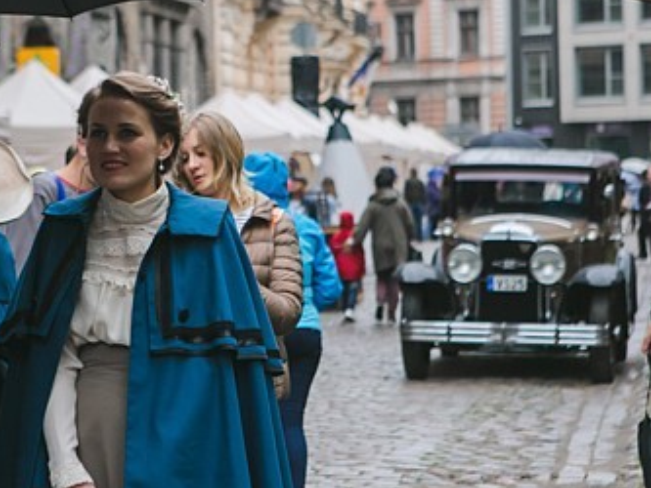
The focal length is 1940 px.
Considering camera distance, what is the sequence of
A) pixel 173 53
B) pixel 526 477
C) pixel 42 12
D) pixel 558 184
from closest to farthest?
pixel 42 12, pixel 526 477, pixel 558 184, pixel 173 53

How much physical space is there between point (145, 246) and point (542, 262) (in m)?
12.8

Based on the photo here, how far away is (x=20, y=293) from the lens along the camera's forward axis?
192 inches

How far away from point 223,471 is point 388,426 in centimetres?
960

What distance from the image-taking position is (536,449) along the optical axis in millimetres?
13055

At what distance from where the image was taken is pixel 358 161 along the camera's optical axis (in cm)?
2732

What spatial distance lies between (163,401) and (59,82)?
1539 centimetres

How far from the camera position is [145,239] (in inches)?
192

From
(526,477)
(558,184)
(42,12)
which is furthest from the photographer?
(558,184)

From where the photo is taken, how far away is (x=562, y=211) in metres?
18.3

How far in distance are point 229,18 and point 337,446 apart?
1493 inches

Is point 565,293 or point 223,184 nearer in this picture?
point 223,184

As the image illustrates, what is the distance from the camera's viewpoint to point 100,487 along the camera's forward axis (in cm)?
479

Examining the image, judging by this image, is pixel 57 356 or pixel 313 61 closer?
pixel 57 356

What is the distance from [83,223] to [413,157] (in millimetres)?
39155

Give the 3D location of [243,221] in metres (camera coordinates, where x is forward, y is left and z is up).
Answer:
(7.48, 0.32, 0.09)

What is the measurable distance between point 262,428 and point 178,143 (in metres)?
0.78

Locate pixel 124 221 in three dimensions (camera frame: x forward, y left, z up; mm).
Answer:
(4894, 509, 57)

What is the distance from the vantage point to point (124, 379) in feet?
15.8

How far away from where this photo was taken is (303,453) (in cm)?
872

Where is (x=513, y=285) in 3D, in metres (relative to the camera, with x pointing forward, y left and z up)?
(17.50, -1.67, -0.37)

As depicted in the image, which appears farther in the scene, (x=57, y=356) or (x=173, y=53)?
(x=173, y=53)

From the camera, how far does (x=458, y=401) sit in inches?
625
